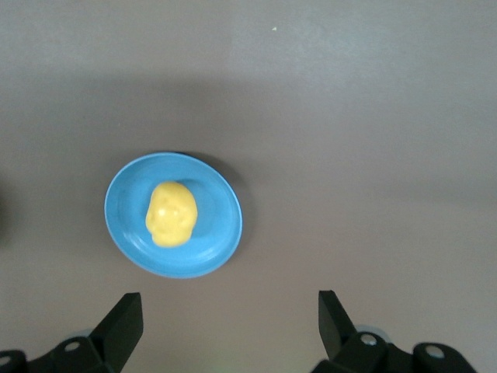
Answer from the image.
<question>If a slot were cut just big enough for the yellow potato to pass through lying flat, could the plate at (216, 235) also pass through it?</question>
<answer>no</answer>
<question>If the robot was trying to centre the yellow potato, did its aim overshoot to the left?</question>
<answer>no</answer>
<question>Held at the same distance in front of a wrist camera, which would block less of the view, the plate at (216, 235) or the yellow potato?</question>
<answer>the yellow potato</answer>
